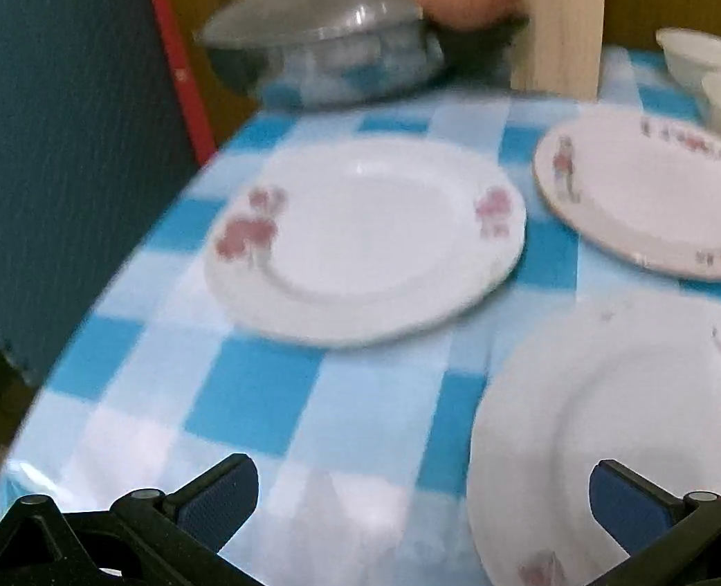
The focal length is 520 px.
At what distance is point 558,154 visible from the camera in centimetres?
30.1

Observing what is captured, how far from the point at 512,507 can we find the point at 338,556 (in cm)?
6.3

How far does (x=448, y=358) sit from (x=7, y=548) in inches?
7.20

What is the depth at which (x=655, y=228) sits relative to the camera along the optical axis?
256mm

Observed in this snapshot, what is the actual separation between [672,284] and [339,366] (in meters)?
0.174

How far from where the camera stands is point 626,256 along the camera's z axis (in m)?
0.233

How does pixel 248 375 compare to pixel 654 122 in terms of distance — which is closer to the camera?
pixel 248 375

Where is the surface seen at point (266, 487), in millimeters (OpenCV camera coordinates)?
(-38, 74, 189)

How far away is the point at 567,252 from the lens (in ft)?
0.841

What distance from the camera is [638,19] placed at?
1.431ft

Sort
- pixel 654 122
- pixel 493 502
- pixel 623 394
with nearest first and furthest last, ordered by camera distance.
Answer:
1. pixel 493 502
2. pixel 623 394
3. pixel 654 122

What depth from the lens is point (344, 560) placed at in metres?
0.164

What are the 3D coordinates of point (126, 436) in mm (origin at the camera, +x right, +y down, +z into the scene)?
(-111, 63, 218)

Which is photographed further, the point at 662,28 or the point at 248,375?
the point at 662,28

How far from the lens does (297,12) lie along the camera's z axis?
422mm

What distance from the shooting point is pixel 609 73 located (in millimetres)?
416

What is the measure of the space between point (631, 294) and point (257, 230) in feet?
0.654

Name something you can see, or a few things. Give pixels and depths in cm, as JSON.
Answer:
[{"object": "gold-rimmed plate", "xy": [665, 195], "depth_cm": 27.9}, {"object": "blue foam mat", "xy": [14, 119], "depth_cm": 52.5}]
